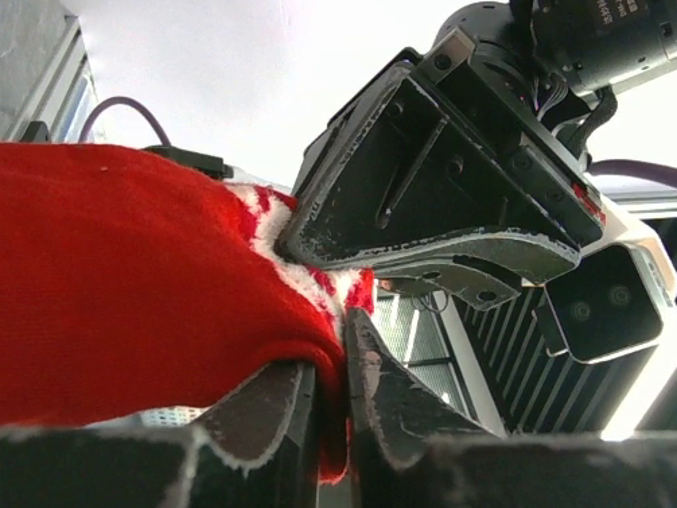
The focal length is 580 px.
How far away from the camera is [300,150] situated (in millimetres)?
790

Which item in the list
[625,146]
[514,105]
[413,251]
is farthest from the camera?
[625,146]

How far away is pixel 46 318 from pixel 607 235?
0.21 m

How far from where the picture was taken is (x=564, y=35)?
237 millimetres

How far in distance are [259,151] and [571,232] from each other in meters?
0.61

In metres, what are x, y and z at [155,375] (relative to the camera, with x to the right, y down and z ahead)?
(-0.039, 0.026, 0.125)

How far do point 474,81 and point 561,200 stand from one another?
54 mm

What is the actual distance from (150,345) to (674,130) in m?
0.94

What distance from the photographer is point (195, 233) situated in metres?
0.13

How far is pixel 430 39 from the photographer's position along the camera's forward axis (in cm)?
71.4

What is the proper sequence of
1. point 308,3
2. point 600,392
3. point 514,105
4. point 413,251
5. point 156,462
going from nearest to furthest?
1. point 156,462
2. point 413,251
3. point 514,105
4. point 308,3
5. point 600,392

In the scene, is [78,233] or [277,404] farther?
[78,233]

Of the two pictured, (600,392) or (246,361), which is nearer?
(246,361)

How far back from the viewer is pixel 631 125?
0.85 meters

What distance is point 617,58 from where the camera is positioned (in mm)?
233

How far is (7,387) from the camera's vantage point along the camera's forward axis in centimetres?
12.3

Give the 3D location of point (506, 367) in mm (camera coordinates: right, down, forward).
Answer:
(981, 658, 3400)

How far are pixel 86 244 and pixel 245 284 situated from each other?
0.04 meters

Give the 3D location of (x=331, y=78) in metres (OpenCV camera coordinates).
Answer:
(-0.008, -0.220, 0.728)

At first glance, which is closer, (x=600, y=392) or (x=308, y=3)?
(x=308, y=3)

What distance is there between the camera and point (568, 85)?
248 mm

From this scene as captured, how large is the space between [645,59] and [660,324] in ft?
0.35

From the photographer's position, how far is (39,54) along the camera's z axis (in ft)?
1.66
